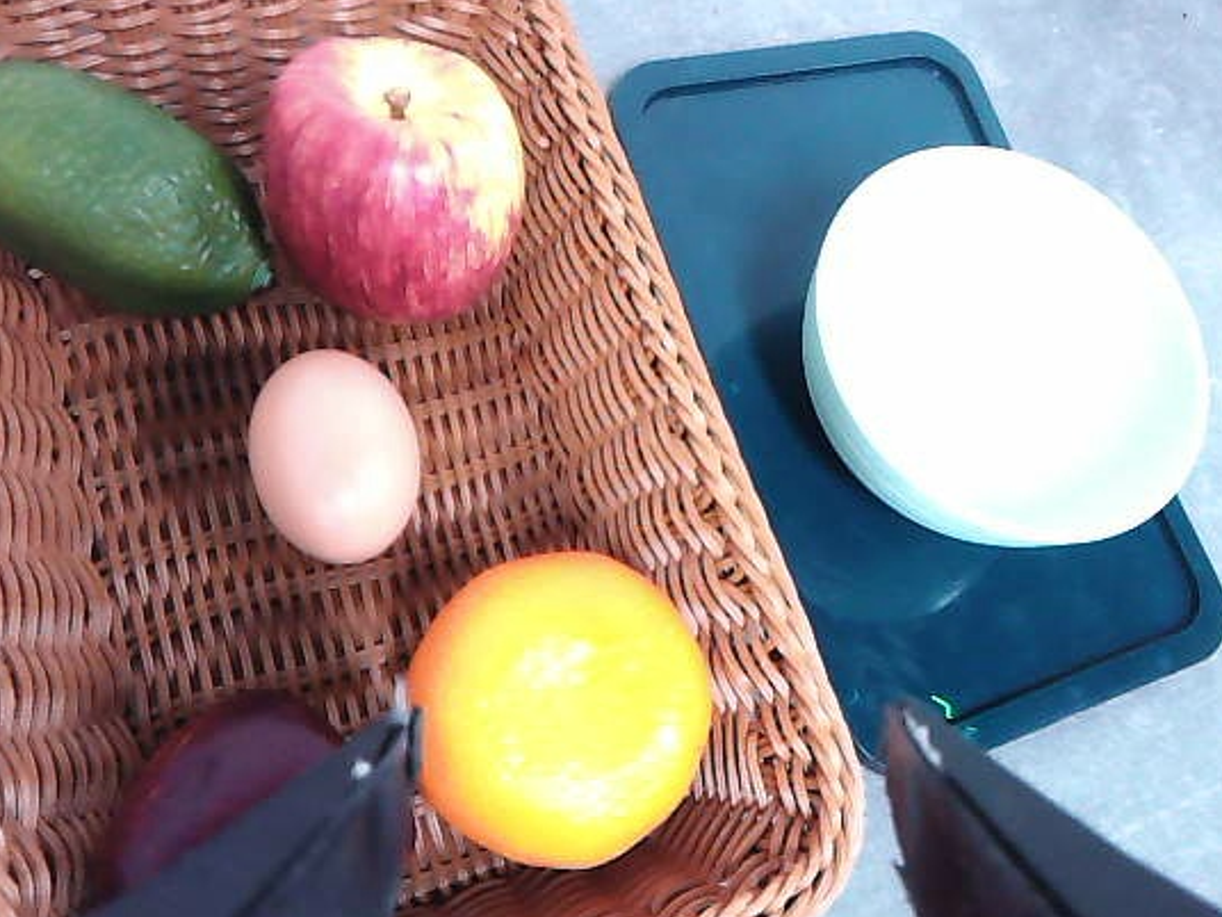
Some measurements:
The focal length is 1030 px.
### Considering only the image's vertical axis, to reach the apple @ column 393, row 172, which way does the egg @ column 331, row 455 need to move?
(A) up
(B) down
(A)

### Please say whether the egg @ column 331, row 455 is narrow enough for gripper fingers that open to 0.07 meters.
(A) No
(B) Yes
(B)

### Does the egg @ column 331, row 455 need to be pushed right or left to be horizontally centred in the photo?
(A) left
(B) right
(B)

